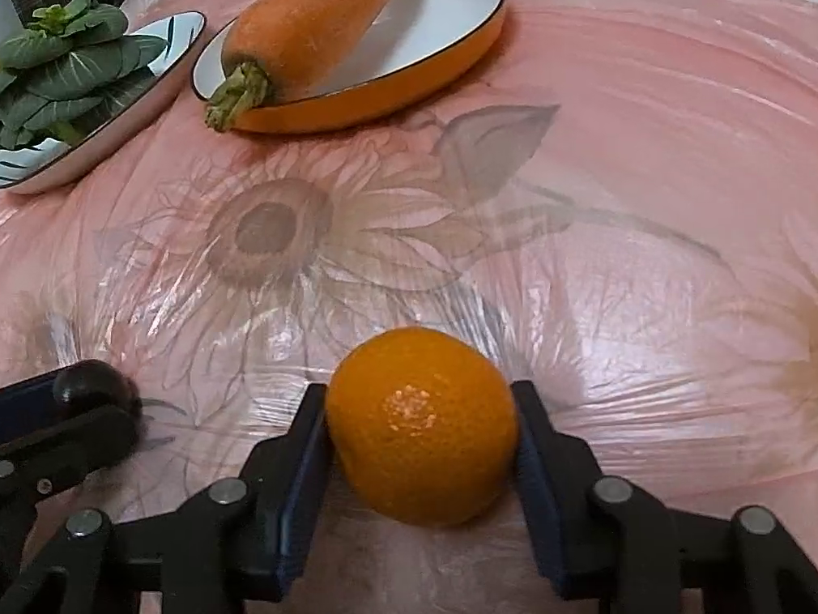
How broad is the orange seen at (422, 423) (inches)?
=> Roughly 1.5 inches
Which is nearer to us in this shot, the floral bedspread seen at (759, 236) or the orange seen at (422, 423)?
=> The orange
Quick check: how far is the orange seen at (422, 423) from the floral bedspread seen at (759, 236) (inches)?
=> Roughly 4.4 inches
